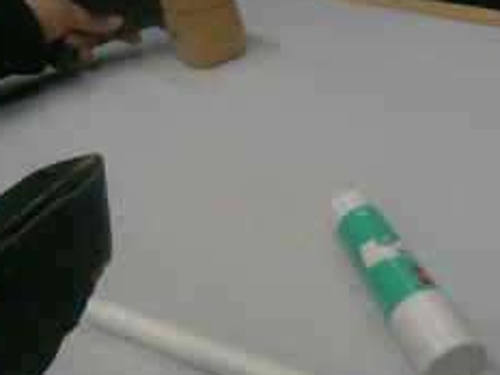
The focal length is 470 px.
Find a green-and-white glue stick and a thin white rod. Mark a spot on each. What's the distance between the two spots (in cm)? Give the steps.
Green-and-white glue stick: pixel (397, 285), depth ~ 18.6 cm
Thin white rod: pixel (210, 354), depth ~ 18.7 cm
Offset in the image plane ~ 8.0 cm
Depth offset = 18.7 - 18.6 = 0.1 cm
Straight-line distance = sqrt(offset in the image plane**2 + depth offset**2) = sqrt(8.0**2 + 0.1**2) = 8.0 cm
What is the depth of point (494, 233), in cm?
23.4
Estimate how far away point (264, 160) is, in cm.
31.7
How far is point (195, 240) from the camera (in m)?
0.260
